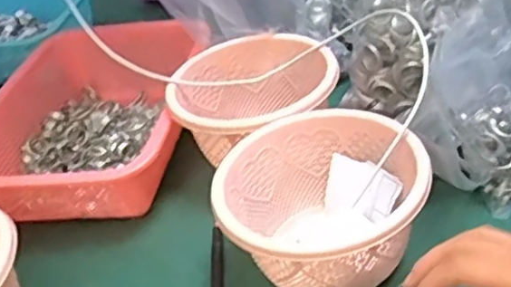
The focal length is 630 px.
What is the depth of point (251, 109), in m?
0.538
